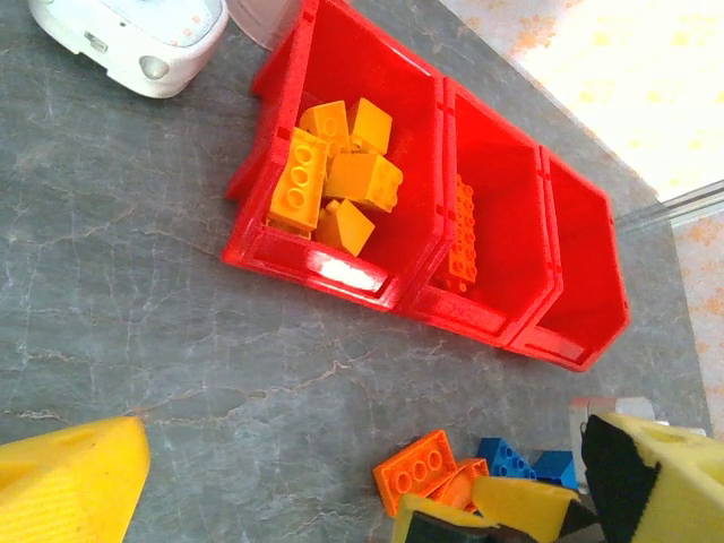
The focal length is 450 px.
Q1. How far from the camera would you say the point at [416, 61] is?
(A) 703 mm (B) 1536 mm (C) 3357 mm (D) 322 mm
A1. D

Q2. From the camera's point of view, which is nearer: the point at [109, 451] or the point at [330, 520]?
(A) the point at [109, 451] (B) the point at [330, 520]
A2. A

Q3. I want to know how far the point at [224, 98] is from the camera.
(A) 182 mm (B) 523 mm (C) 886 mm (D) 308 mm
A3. D

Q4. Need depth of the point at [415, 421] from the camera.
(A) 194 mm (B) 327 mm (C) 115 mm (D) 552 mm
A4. B

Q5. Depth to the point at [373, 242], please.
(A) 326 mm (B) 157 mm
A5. A

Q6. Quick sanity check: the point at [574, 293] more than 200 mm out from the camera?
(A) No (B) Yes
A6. B

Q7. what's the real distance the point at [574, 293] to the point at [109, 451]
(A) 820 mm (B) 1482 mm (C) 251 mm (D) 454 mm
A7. D

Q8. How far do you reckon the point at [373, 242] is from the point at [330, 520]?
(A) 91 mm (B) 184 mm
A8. B

